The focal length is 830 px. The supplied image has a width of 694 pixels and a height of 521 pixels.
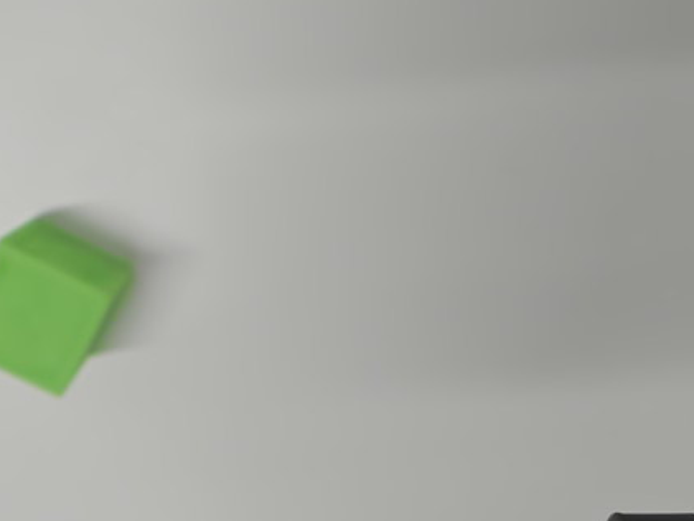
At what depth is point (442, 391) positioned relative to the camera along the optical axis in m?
0.432

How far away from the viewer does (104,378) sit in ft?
1.377

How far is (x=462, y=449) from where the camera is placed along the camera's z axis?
43.9cm

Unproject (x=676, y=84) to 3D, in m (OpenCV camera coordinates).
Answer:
(0.151, -0.080, 0.404)

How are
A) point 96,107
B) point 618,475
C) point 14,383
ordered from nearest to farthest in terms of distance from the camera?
point 96,107, point 14,383, point 618,475

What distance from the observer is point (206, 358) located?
0.421m

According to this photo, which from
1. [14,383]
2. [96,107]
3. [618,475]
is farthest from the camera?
[618,475]

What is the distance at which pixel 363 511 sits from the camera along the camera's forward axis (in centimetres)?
44.5

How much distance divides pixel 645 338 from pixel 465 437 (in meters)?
0.102

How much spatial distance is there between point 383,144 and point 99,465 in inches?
8.75

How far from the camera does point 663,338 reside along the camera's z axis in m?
0.432

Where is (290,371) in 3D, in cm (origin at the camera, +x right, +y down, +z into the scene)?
(-2.9, 5.7, 42.5)

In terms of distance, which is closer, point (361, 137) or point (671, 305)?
point (361, 137)

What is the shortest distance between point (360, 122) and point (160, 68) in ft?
0.315

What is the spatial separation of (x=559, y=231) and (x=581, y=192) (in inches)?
0.82

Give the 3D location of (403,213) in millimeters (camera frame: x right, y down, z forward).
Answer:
(27, -23, 410)

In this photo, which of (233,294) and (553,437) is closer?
(233,294)

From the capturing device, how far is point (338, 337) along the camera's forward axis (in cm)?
42.2

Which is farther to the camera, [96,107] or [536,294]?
[536,294]

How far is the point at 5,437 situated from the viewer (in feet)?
1.390

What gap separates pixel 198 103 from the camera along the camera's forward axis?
393 mm

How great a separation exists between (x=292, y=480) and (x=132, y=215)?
0.533ft

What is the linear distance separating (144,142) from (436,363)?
182 millimetres
